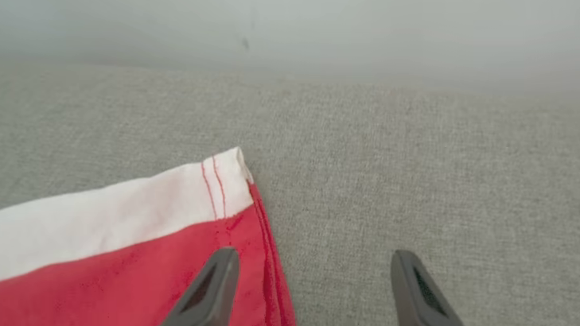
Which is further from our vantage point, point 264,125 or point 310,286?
point 264,125

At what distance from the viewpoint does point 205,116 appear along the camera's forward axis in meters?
0.193

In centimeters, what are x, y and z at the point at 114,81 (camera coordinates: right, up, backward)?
(-9.3, 4.2, -22.4)

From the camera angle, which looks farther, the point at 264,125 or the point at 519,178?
the point at 264,125

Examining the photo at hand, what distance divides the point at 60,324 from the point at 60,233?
38mm

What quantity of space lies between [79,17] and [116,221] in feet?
1.201

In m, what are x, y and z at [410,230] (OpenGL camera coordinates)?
(0.044, -0.024, -0.137)

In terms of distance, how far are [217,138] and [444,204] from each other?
10.2 centimetres

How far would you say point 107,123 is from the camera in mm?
201

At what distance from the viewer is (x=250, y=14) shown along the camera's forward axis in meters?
0.384

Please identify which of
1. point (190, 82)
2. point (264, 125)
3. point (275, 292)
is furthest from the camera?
point (190, 82)

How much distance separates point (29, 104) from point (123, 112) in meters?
0.060

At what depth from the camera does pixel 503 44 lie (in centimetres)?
33.2

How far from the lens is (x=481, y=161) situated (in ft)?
0.500

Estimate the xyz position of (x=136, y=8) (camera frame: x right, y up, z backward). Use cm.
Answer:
(-14.6, 14.6, -41.4)

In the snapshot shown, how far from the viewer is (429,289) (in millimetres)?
88

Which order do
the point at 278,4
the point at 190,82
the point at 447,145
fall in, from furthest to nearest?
the point at 278,4, the point at 190,82, the point at 447,145

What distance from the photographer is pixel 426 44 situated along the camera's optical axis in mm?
352

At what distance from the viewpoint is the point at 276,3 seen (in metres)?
0.367

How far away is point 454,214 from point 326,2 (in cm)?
26.4

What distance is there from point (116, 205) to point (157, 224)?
2.0 cm

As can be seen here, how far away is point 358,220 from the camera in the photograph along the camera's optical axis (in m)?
0.143

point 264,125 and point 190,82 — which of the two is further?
point 190,82
